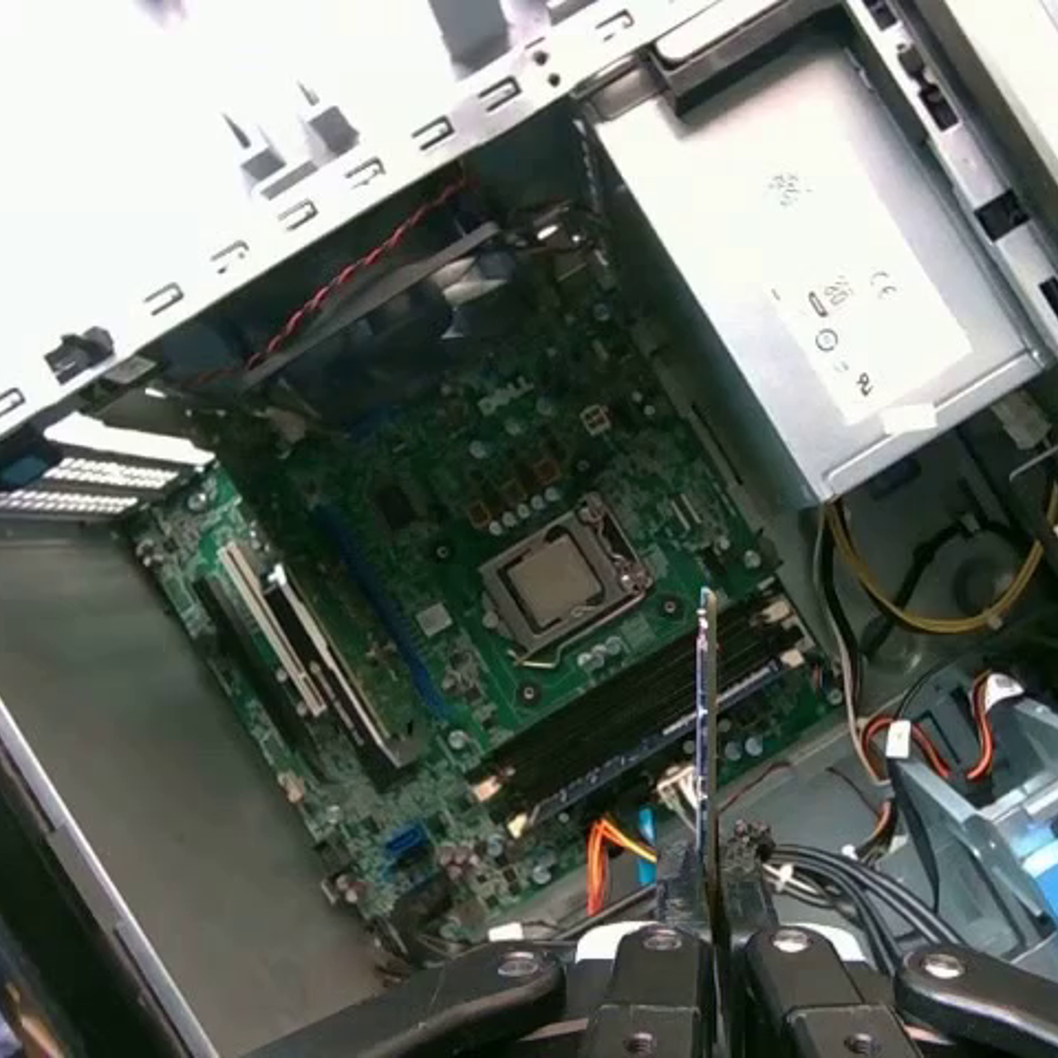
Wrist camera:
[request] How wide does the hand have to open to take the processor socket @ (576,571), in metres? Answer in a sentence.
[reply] A gripper closing on the processor socket @ (576,571) needs an opening of about 0.066 m.
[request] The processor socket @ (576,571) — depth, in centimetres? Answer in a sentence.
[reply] The camera sees the processor socket @ (576,571) at a depth of 39.2 cm.
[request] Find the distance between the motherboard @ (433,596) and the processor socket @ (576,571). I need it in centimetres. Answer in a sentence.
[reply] The distance separating the motherboard @ (433,596) and the processor socket @ (576,571) is roughly 6.7 cm.
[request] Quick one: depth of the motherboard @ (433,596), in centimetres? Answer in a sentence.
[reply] Measured from the camera, the motherboard @ (433,596) is 39.7 cm away.
